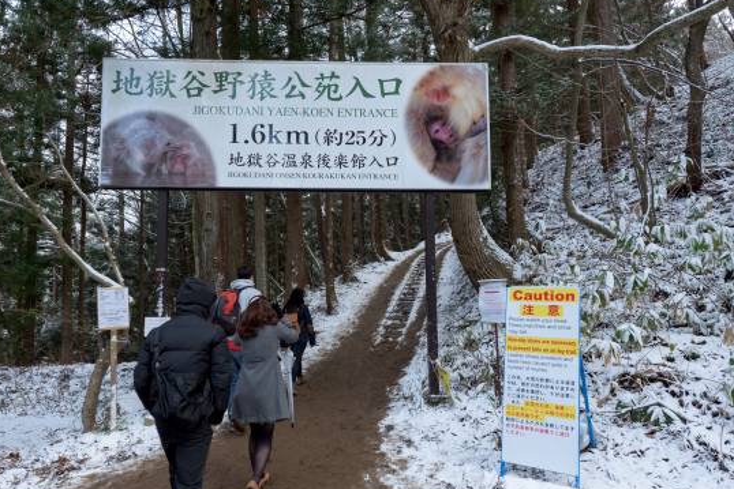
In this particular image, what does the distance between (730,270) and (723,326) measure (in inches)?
41.3

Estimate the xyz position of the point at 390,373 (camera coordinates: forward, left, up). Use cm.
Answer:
(940, -43, -251)

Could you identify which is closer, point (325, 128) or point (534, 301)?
point (534, 301)

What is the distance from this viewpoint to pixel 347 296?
1814 cm

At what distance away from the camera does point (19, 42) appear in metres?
8.80

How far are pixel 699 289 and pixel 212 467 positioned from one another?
613cm

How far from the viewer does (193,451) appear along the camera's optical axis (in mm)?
3032

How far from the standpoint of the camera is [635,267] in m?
6.05

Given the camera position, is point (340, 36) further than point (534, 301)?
Yes

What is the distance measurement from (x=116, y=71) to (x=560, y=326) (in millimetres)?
6788

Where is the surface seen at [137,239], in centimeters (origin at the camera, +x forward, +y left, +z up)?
(1710, 841, 20)

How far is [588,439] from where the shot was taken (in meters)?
4.66

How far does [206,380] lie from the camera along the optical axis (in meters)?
3.10

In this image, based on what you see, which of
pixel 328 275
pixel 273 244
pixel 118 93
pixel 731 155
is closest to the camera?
pixel 118 93

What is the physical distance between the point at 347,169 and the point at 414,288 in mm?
11506

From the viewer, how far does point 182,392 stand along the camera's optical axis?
294 centimetres

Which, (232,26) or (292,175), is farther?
(232,26)

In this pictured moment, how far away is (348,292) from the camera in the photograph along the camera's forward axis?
18901mm

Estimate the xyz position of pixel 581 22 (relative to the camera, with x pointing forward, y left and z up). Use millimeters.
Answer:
(8606, -3492, 3650)

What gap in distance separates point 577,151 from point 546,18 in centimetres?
506

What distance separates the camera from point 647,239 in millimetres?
6711

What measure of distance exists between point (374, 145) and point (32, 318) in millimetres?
13877

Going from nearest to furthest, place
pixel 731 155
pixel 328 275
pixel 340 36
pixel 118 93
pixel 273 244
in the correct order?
pixel 118 93 → pixel 731 155 → pixel 340 36 → pixel 328 275 → pixel 273 244
